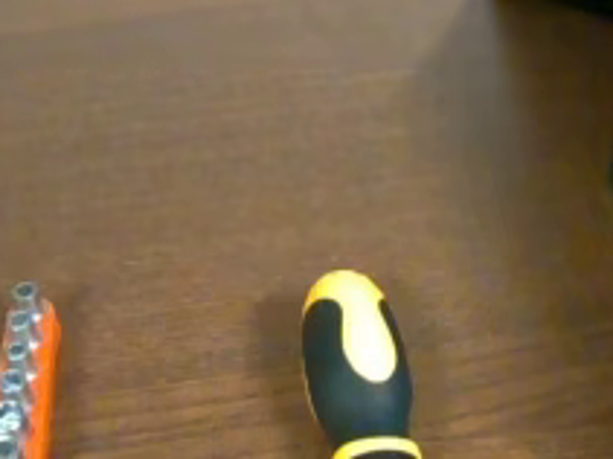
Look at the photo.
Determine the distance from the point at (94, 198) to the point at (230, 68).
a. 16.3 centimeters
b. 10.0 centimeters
b
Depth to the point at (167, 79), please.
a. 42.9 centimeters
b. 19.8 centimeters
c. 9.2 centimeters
a
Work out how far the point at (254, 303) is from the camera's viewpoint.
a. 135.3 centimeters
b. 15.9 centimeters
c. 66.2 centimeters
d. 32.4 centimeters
d
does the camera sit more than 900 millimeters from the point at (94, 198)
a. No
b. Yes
a
